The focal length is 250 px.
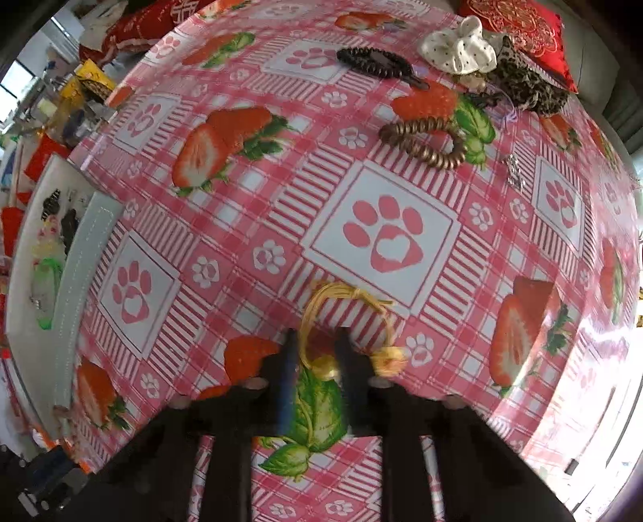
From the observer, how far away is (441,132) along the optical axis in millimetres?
137

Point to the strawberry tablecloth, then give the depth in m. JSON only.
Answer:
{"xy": [386, 225], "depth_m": 0.133}

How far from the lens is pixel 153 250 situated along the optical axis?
0.472 feet

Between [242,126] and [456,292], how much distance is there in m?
0.180

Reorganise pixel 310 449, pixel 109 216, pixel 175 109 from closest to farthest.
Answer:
pixel 310 449 → pixel 109 216 → pixel 175 109

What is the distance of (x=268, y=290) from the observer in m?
0.134

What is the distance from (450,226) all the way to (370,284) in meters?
0.062

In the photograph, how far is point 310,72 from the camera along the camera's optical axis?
6.09 inches

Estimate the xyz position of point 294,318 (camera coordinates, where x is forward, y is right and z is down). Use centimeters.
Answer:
(13.1, -1.1, 2.4)

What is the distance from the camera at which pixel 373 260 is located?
0.132 metres

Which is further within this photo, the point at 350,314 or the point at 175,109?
the point at 175,109

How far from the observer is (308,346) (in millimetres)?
129

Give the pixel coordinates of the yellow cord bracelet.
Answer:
(310, 317)

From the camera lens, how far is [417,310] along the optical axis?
12.6cm

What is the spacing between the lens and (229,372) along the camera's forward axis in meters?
0.130

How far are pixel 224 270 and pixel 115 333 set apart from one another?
111mm

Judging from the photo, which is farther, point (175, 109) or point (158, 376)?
point (175, 109)

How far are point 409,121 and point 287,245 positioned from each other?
0.113 metres

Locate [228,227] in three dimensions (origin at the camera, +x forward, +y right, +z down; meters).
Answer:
(0.140, -0.052, -0.028)
